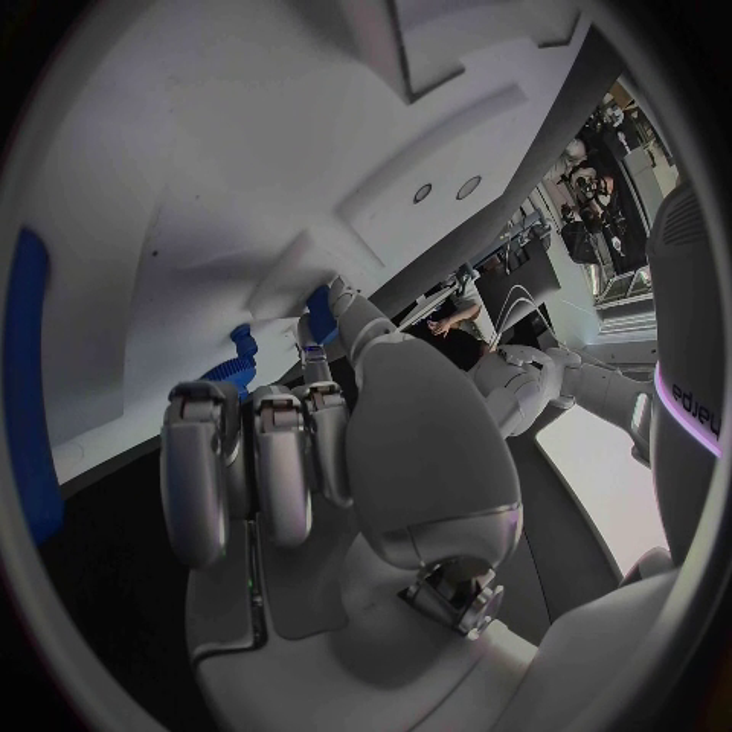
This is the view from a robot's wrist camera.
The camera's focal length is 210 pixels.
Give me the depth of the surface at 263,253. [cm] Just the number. 8.1
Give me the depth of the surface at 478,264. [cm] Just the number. 113.4
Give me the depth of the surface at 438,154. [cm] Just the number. 7.7
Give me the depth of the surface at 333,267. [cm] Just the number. 12.3
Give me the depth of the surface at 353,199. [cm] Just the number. 8.5
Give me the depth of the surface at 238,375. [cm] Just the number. 14.9
